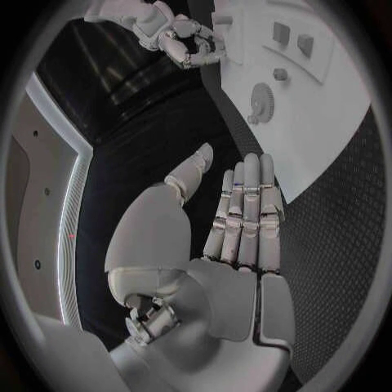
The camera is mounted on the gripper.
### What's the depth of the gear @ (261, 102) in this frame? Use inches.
6.0 in

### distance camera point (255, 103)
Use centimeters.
16.6 cm

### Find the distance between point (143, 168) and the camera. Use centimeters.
89.8 cm

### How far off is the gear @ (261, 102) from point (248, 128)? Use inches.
5.0 in

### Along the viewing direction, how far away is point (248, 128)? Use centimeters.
27.3 cm

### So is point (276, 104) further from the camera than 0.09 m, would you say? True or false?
true

